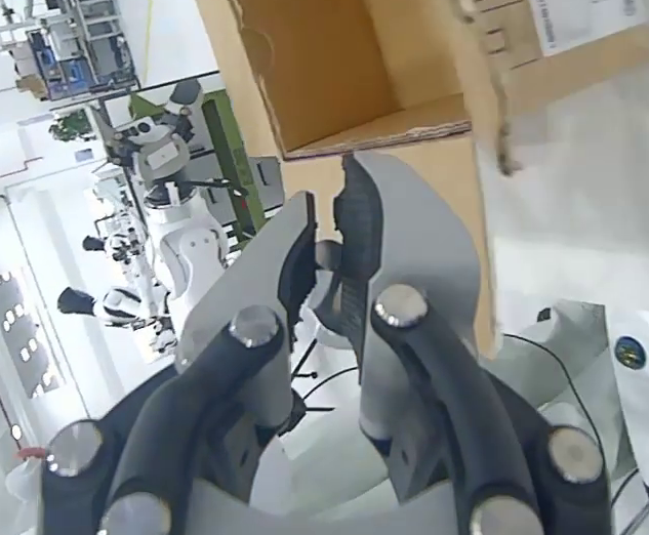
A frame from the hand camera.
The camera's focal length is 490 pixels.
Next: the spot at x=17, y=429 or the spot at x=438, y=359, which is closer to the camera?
spot at x=438, y=359

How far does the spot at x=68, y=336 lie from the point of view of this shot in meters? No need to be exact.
6.6

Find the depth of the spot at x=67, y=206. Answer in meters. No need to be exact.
6.6

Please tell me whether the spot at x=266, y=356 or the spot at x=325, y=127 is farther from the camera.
spot at x=325, y=127

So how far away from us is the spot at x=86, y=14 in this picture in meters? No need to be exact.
5.3

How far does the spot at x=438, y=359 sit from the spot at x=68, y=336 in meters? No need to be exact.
7.4

